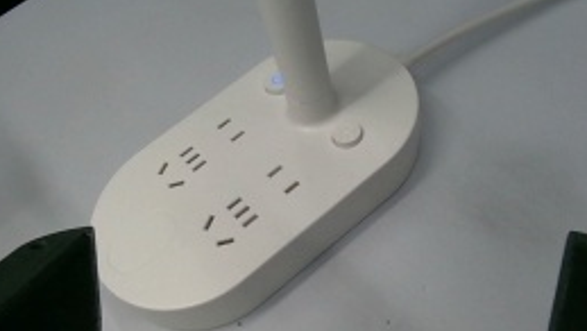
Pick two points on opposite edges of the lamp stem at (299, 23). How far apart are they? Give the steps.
True size ~ 2.0 cm
Opposite edges: (270, 32), (317, 18)
Size in the image = sqrt((317 - 270)**2 + (32 - 18)**2) = 49 px
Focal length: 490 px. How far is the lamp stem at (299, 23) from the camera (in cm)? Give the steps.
Depth = focal length * true size / size in the image = 490 * 2.0 / 49 = 20.0 cm
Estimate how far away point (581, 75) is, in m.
0.256
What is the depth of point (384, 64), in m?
0.252
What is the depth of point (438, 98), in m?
0.271
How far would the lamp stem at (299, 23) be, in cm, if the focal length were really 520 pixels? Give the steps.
Depth = focal length * true size / size in the image = 520 * 2.0 / 49 = 21.2 cm
